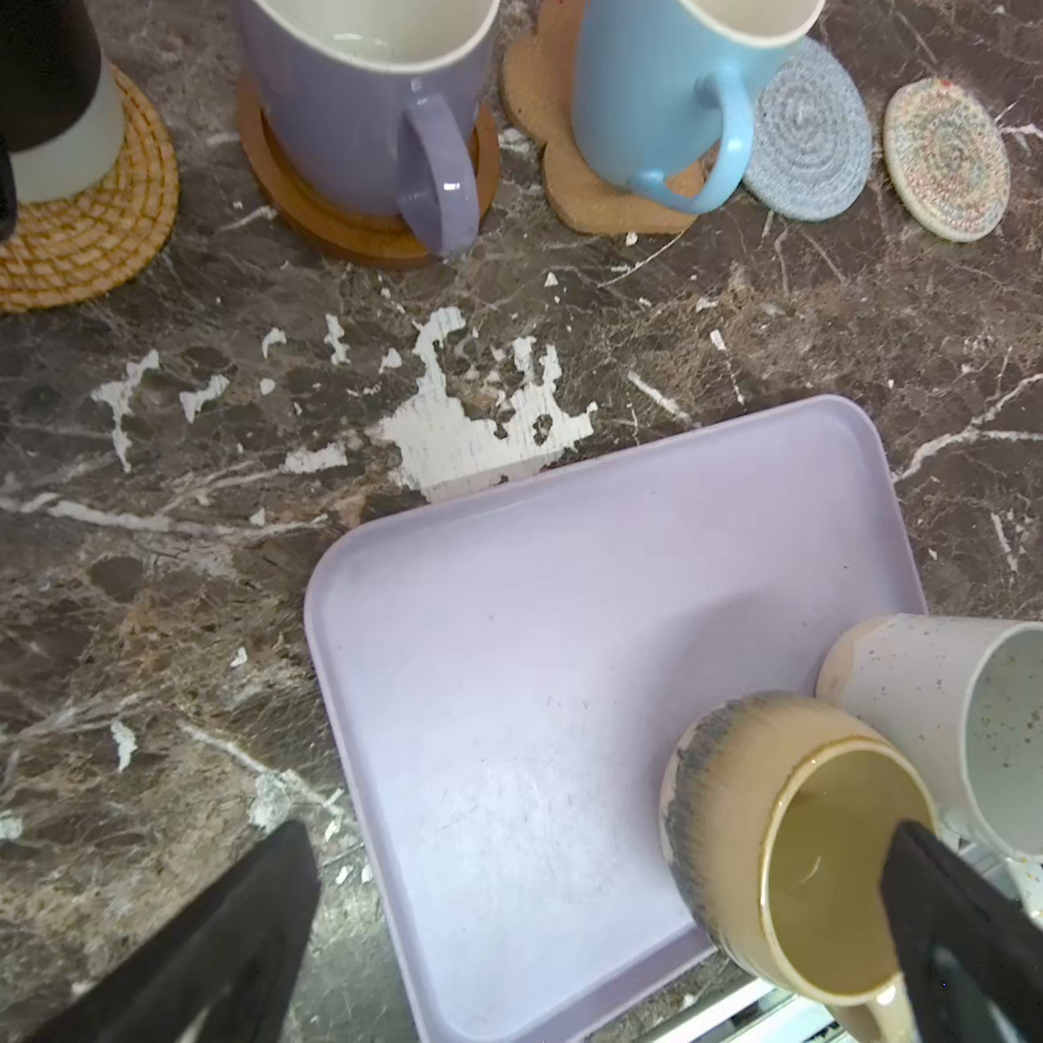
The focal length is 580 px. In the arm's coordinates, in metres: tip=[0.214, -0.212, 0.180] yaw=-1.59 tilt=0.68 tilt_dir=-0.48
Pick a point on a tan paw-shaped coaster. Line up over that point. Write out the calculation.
Tan paw-shaped coaster: at (595, 208)
Spot straight below the gripper: (454, 699)
Gap right in the image ~ 0.063 m
Gap up in the image ~ 0.224 m
Image right, in the arm's axes = (cos(yaw), sin(yaw)) = (cos(-1.59), sin(-1.59)) = (-0.019, -1.000)
Image up, in the arm's axes = (-sin(yaw), cos(yaw)) = (1.000, -0.019)
Move = gap right * image right + gap up * image up = 0.063 * (-0.019, -1.000) + 0.224 * (1.000, -0.019) = (0.223, -0.067) m
Goal = tip + move = (0.214, -0.212) + (0.223, -0.067) = (0.437, -0.279) m
Length of the move = sqrt(0.223**2 + (-0.067)**2) = 0.233 m
Lined up before the move (within 0.02 m)? 0.233 >= 0.02, so no
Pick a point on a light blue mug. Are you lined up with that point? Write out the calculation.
Light blue mug: at (677, 63)
Spot straight below the gripper: (454, 699)
Gap right in the image ~ 0.062 m
Gap up in the image ~ 0.222 m
Image right, in the arm's axes = (cos(yaw), sin(yaw)) = (cos(-1.59), sin(-1.59)) = (-0.019, -1.000)
Image up, in the arm's axes = (-sin(yaw), cos(yaw)) = (1.000, -0.019)
Move = gap right * image right + gap up * image up = 0.062 * (-0.019, -1.000) + 0.222 * (1.000, -0.019) = (0.221, -0.066) m
Goal = tip + move = (0.214, -0.212) + (0.221, -0.066) = (0.435, -0.278) m
Length of the move = sqrt(0.221**2 + (-0.066)**2) = 0.231 m
Lined up (within 0.02 m)? 0.231 >= 0.02, so no
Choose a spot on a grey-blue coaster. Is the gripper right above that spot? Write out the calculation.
Grey-blue coaster: at (810, 149)
Spot straight below the gripper: (454, 699)
Gap right in the image ~ 0.197 m
Gap up in the image ~ 0.288 m
Image right, in the arm's axes = (cos(yaw), sin(yaw)) = (cos(-1.59), sin(-1.59)) = (-0.019, -1.000)
Image up, in the arm's axes = (-sin(yaw), cos(yaw)) = (1.000, -0.019)
Move = gap right * image right + gap up * image up = 0.197 * (-0.019, -1.000) + 0.288 * (1.000, -0.019) = (0.284, -0.202) m
Goal = tip + move = (0.214, -0.212) + (0.284, -0.202) = (0.498, -0.414) m
Length of the move = sqrt(0.284**2 + (-0.202)**2) = 0.349 m
Lined up (within 0.02 m)? 0.349 >= 0.02, so no
